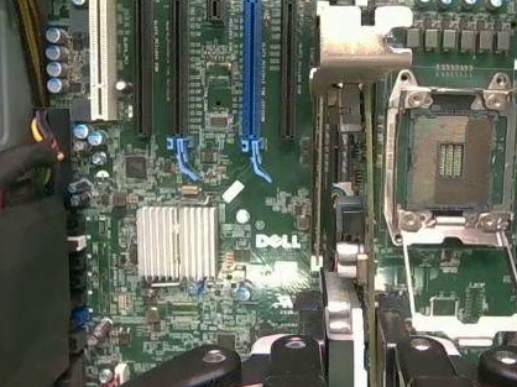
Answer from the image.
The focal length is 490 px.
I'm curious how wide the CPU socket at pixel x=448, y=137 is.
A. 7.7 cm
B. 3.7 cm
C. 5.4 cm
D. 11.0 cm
A. 7.7 cm
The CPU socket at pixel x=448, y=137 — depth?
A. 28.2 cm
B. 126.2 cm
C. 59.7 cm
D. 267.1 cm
A. 28.2 cm
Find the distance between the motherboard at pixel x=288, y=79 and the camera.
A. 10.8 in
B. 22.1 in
A. 10.8 in
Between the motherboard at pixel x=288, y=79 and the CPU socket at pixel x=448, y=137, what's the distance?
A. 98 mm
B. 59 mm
A. 98 mm
